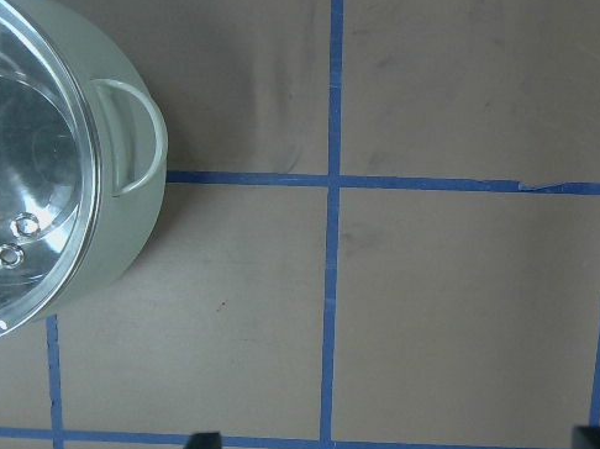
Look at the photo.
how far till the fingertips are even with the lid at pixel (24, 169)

283 mm

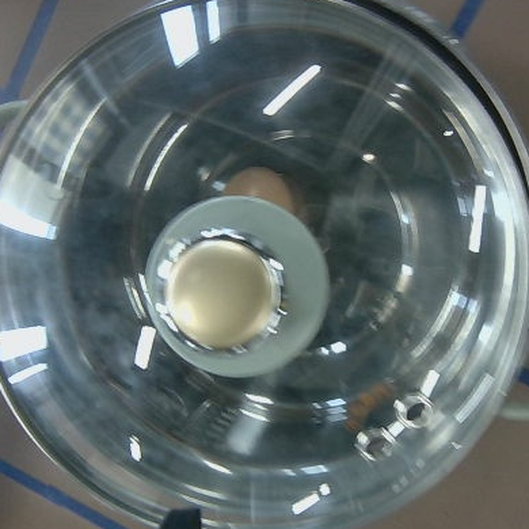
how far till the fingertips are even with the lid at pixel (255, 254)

67 mm

